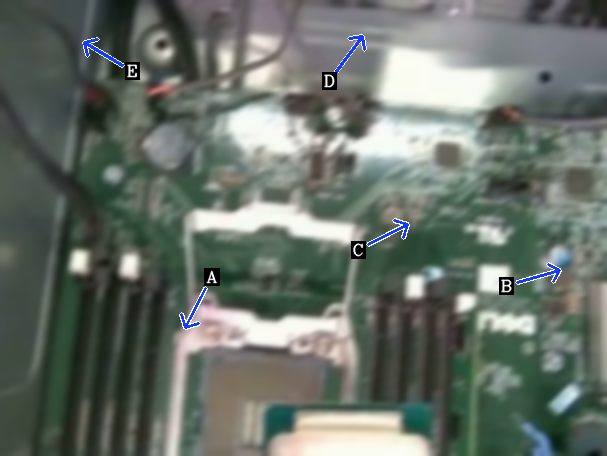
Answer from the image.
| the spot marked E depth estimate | 10.1 inches |
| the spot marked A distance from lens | 9.6 inches |
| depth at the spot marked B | 9.9 inches |
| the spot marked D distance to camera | 11.1 inches |
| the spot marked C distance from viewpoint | 10.1 inches |
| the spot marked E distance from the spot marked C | 6.5 inches |
